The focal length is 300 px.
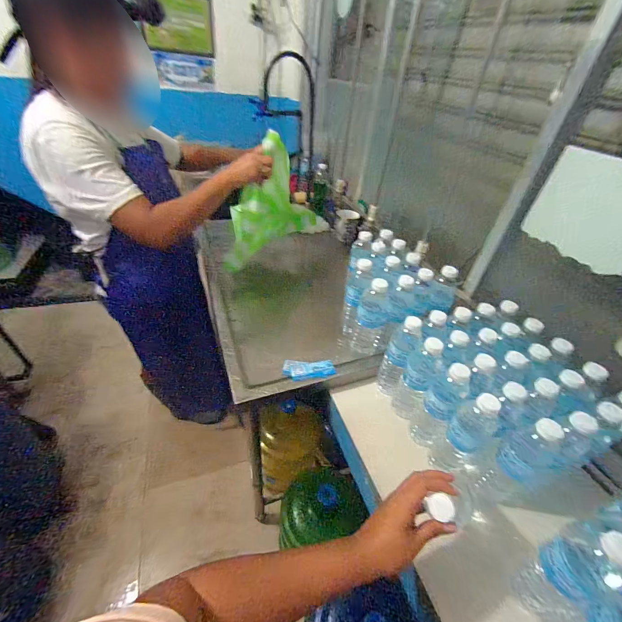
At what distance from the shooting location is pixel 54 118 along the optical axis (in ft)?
1.988

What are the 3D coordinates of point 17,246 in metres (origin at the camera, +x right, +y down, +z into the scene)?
(-1.756, -0.387, 1.801)

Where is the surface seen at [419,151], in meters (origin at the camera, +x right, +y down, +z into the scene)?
(0.419, -0.615, 1.161)

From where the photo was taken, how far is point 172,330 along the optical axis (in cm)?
112.6

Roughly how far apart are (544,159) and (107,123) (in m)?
0.957

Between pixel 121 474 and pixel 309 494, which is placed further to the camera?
pixel 121 474

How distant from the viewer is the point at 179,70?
1424 mm

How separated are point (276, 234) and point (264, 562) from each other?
821mm

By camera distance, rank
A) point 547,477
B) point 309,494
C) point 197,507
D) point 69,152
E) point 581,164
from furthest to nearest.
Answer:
point 197,507, point 309,494, point 69,152, point 581,164, point 547,477

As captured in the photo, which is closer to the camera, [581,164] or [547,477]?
[547,477]

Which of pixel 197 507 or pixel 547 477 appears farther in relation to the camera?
pixel 197 507

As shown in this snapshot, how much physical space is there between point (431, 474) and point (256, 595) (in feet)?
0.799

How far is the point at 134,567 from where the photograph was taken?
3.501 ft

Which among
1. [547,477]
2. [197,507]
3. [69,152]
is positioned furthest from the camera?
[197,507]

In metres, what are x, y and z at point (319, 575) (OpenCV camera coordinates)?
(0.010, 0.307, 0.348)

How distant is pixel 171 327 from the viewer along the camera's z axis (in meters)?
1.114

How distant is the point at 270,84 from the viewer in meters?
1.602

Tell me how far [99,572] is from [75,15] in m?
1.564

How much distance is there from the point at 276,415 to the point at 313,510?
1.045ft

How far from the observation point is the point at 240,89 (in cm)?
155.8

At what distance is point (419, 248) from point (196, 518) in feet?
4.450

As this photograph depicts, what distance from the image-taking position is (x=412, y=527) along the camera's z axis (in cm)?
36.6

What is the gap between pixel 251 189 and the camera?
0.773 meters
